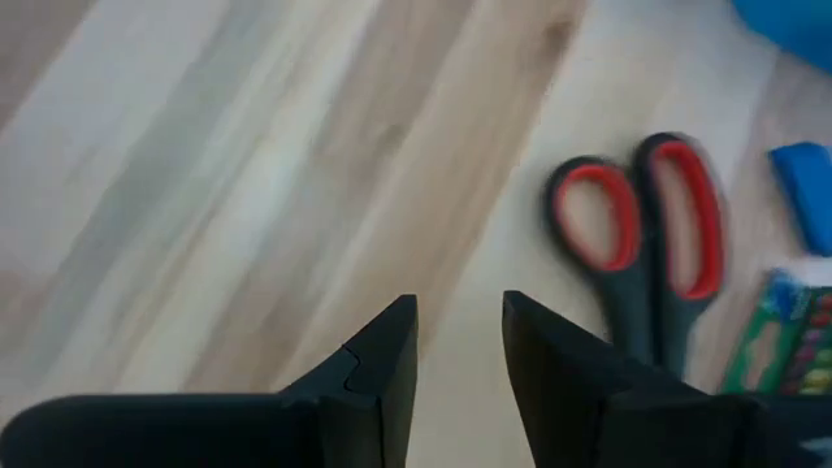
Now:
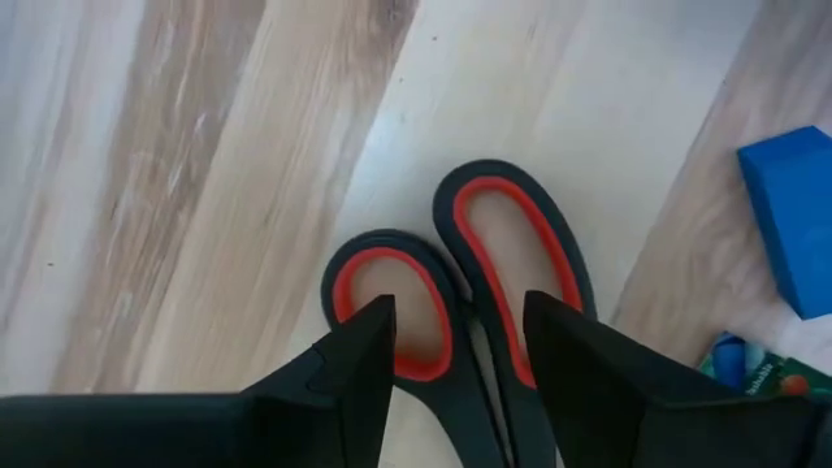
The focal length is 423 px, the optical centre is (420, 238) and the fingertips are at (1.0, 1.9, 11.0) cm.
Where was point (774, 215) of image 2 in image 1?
[800, 188]
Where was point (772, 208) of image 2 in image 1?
[799, 184]
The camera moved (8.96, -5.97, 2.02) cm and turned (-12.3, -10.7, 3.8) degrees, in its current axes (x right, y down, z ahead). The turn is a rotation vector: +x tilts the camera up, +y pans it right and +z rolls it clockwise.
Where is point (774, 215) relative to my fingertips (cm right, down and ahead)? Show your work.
In image 1: (800, 188)
Lens distortion: small
With the camera's turn undone = (800, 188) rotated by (12.3, 10.7, -3.8) degrees = (1000, 31)
Parallax in x = 1000 - 774 = 226 px
Pixels from centre = 1000 - 420 = 580 px
Depth = (focal length * move right - pixels from centre * move ahead) / parallax = (423 * 8.96 - 580 * 2.02) / 226 = (3790.08 - 1171.6) / 226 = 2618.48 / 226 = 11.6 cm
Right of the camera ~ 9.9 cm
Down from the camera ~ -0.6 cm
Offset = (right, down, depth) - fingertips = (9.9, -0.6, 11.6) - (1.0, 1.9, 11.0) = (8.9, -2.5, 0.6) cm
Between the fingers? no
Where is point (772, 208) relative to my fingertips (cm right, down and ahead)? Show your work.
In image 1: (799, 184)
Lens distortion: small
With the camera's turn undone = (799, 184) rotated by (12.3, 10.7, -3.8) degrees = (1000, 25)
Parallax in x = 1000 - 772 = 228 px
Pixels from centre = 1000 - 420 = 580 px
Depth = (focal length * move right - pixels from centre * move ahead) / parallax = (423 * 8.96 - 580 * 2.02) / 228 = (3790.08 - 1171.6) / 228 = 2618.48 / 228 = 11.5 cm
Right of the camera = (x - centre x) * depth / focal length = (772 - 420) * 11.5 / 423 = 9.6 cm
Down from the camera = (y - centre y) * depth / focal length = (208 - 238) * 11.5 / 423 = -0.8 cm
Offset = (right, down, depth) - fingertips = (9.6, -0.8, 11.5) - (1.0, 1.9, 11.0) = (8.6, -2.7, 0.5) cm
Between the fingers? no
